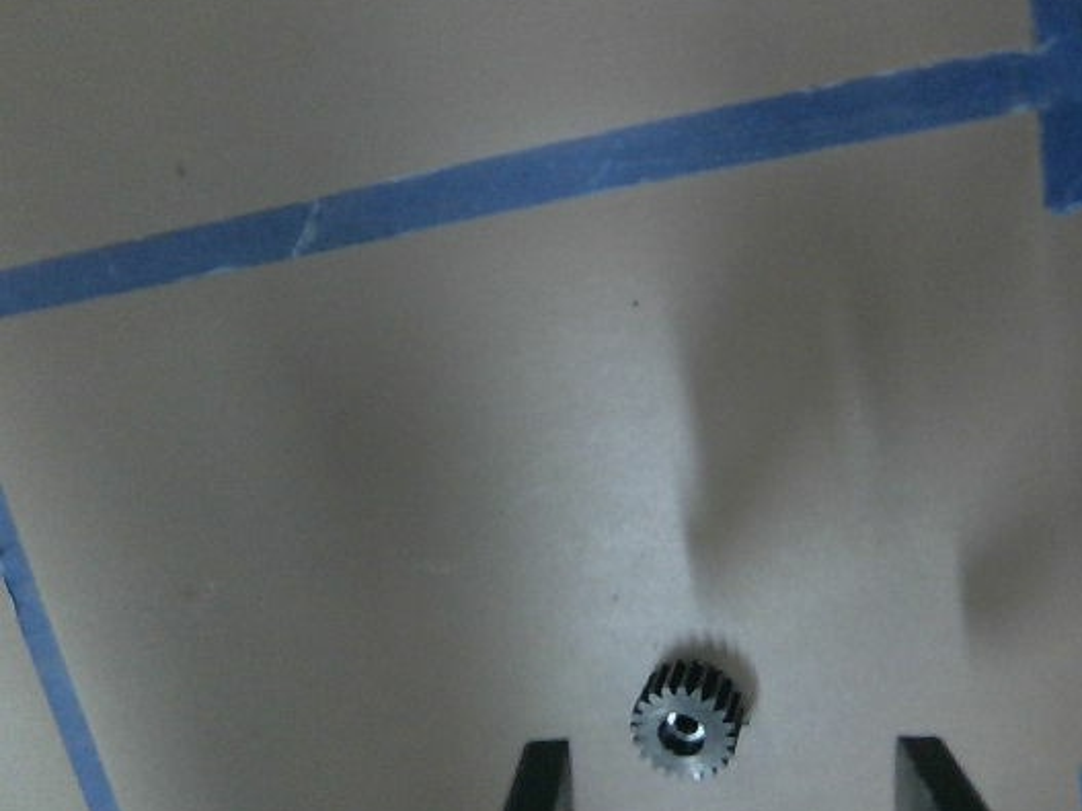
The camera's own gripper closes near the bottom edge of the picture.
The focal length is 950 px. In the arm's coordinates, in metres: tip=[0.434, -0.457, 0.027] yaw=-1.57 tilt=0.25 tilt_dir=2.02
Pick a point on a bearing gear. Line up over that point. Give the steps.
Bearing gear: pixel (692, 729)
Spot straight below the gripper: (759, 691)
Offset right in the picture: about -0.013 m
Offset up in the picture: about -0.007 m
Picture right, in the arm's axes = (cos(yaw), sin(yaw)) = (cos(-1.57), sin(-1.57)) = (0.001, -1.000)
Picture up, in the arm's axes = (-sin(yaw), cos(yaw)) = (1.000, 0.001)
Move = offset right * picture right + offset up * picture up = -0.013 * (0.001, -1.000) + (-0.007) * (1.000, 0.001) = (-0.007, 0.013) m
Target = tip + move = (0.434, -0.457) + (-0.007, 0.013) = (0.427, -0.444) m
Length of the move = sqrt((-0.007)^2 + 0.013^2) = 0.015 m
Lined up before moving (within 0.02 m)? 0.015 < 0.02, so yes
